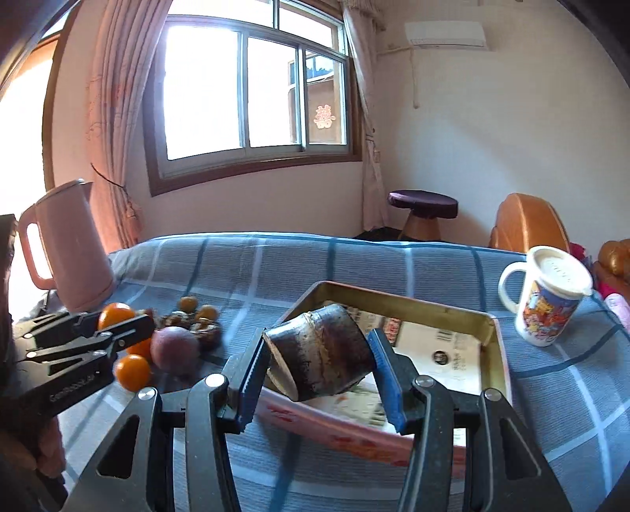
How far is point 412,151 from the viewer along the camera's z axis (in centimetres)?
204.9

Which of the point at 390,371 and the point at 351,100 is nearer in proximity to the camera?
the point at 390,371

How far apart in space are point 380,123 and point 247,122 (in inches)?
59.51

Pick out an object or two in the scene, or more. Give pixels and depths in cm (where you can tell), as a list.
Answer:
- white printed mug (547,295)
- open pink tin (488,335): 20.0 cm
- purple fruit (175,349): 18.2 cm
- dark sugarcane segment (319,360): 9.4 cm

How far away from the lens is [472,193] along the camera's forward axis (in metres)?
1.860

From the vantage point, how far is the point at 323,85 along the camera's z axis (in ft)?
5.325

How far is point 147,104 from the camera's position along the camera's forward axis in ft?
2.297

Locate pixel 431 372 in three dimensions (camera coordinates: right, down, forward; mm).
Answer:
(108, 96, 197)

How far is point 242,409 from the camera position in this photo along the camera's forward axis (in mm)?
67

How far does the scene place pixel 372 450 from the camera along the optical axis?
0.123m

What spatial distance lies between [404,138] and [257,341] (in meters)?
2.519

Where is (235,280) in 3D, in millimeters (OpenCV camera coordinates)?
(-117, 13, 332)

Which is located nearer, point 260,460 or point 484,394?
point 484,394

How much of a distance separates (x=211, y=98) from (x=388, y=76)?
5.976 ft

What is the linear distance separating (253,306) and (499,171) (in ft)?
7.743

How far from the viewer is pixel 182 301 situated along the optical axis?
11.23 inches

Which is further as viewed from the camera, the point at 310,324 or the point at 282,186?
the point at 282,186

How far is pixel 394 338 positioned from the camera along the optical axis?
242 millimetres
